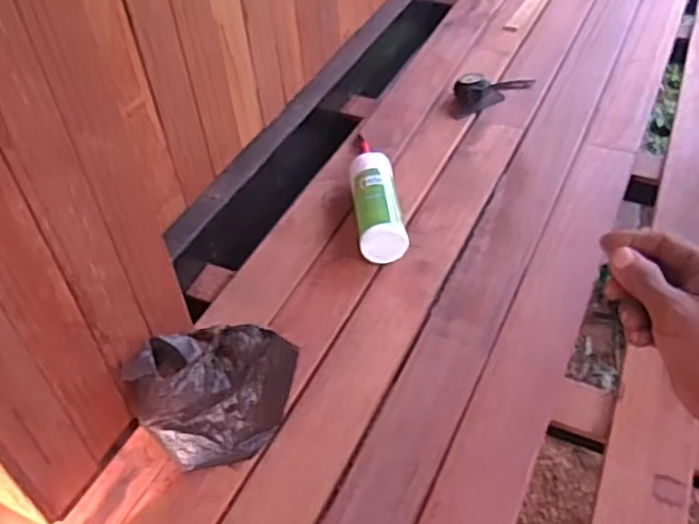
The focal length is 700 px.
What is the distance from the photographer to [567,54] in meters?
1.36

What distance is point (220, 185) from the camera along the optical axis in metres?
0.94

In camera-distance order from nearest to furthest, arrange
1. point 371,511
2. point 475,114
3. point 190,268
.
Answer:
point 371,511, point 190,268, point 475,114

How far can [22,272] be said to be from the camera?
60.1 cm

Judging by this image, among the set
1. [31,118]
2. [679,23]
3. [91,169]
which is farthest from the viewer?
[679,23]

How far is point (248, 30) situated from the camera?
927 millimetres

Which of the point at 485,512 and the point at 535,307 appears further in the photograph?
the point at 535,307

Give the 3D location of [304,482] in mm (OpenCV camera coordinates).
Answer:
(-48, 235, 741)

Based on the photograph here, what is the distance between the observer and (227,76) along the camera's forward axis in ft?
2.98

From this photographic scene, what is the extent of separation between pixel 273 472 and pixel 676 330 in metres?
0.46

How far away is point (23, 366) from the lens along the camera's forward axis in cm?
63.0

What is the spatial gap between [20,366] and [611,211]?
0.80 metres

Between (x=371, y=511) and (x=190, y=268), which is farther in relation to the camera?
(x=190, y=268)

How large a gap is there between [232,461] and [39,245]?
1.025 feet

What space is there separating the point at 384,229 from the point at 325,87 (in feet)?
1.03

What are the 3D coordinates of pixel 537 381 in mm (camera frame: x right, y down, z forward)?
(223, 142, 824)

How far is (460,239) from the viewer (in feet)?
3.26

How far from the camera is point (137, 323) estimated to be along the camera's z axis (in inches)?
30.13

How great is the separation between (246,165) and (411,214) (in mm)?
253

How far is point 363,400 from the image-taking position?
813mm

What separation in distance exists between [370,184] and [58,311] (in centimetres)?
49.0

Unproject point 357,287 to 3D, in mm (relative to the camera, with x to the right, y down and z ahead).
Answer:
(11, 34, 946)

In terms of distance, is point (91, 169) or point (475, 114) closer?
point (91, 169)
